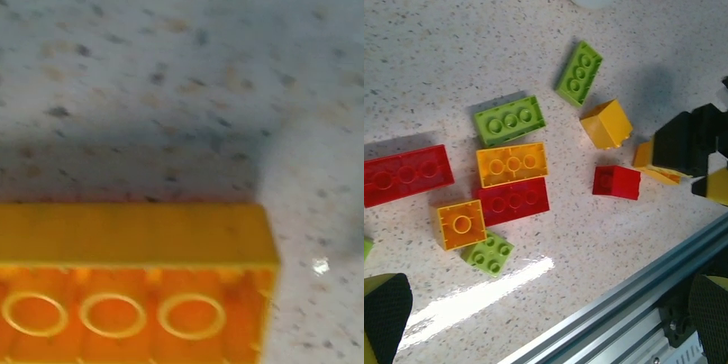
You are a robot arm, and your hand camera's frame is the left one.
The z-distance from the camera to the spot at pixel (x=141, y=317) is 88 millimeters.
The long orange brick at (x=114, y=283) lies at roughly 86 millimeters from the camera.
The spot at pixel (x=87, y=143) lies at roughly 91 millimeters from the camera.
